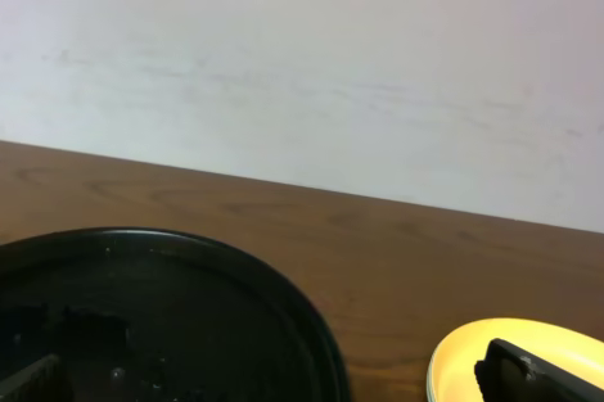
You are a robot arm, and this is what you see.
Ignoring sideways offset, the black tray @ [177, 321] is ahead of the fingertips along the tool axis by 21.9 cm.
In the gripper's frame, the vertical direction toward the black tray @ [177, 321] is down.
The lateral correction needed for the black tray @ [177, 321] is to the left.
